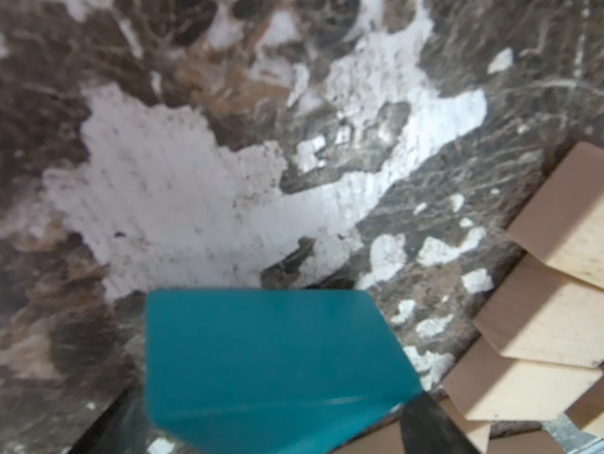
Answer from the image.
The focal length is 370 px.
Query: Which horizontal and vertical shift centers the end effector on the blue triangle at (267, 362)?
A) 0.2 cm left and 2.8 cm up
B) 0.2 cm left and 2.8 cm down
Result: A)
